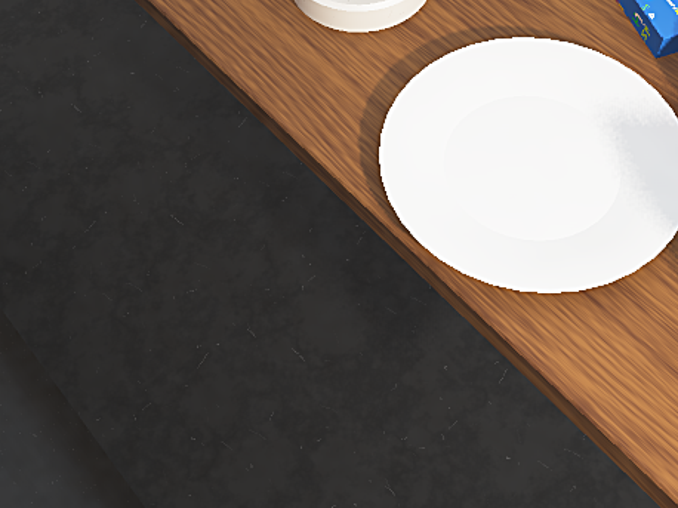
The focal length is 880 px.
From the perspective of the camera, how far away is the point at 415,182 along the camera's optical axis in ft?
2.366

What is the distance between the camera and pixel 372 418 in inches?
62.41

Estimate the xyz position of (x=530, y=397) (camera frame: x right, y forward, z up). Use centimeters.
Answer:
(34.3, 158.9, -25.7)

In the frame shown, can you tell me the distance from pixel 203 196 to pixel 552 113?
116.8cm

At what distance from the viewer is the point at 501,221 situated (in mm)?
710

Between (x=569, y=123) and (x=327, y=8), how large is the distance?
24.1cm

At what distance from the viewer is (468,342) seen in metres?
1.645

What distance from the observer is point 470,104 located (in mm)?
766

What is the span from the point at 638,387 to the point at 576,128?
23.2cm

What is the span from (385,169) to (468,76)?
12.7 cm

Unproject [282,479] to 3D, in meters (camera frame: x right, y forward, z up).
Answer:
(-0.098, 1.541, -0.388)

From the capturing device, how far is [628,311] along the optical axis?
671mm

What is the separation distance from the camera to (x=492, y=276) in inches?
26.39

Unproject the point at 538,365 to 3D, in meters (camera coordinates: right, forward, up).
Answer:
(0.147, 0.654, -0.082)

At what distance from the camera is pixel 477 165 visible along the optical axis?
737 mm

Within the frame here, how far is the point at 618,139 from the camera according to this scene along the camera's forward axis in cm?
74.1
